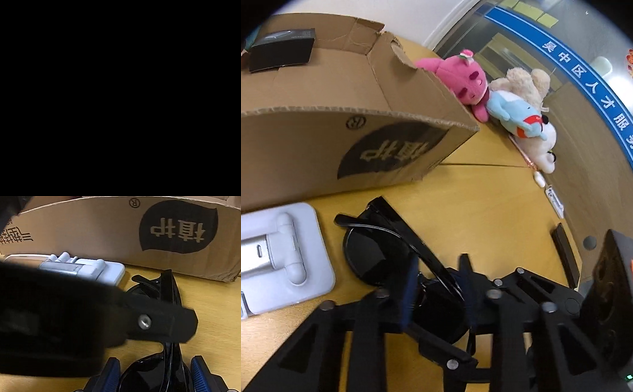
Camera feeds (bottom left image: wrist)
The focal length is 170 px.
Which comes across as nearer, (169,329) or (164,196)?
(169,329)

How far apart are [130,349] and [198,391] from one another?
0.207ft

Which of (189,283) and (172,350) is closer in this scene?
(172,350)

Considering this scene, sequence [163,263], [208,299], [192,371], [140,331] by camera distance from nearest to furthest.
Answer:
[140,331] < [192,371] < [208,299] < [163,263]

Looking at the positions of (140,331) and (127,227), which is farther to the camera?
(127,227)

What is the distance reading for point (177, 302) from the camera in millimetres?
128

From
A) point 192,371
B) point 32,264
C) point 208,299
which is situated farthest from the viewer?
point 32,264

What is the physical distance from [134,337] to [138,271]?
0.130m

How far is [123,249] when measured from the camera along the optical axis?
6.94 inches

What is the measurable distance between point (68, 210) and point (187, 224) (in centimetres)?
11.9

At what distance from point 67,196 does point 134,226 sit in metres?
0.405

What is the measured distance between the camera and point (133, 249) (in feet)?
0.561

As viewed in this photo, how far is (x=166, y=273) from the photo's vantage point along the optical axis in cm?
14.5

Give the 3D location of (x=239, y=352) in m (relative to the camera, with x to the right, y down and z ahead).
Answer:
(0.093, 0.045, 0.108)

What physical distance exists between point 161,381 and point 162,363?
1.3 centimetres

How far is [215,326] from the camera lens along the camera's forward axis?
0.129 metres

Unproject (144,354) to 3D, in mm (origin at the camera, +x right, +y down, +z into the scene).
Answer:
(18, 46, 126)

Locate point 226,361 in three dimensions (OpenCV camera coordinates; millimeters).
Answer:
(79, 50, 107)

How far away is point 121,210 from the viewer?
0.141 metres

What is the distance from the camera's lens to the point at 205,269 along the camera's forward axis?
150 millimetres

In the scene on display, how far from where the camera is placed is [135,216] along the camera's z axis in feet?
0.460

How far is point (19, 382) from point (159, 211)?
190 mm

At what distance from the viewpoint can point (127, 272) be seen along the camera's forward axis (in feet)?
0.630
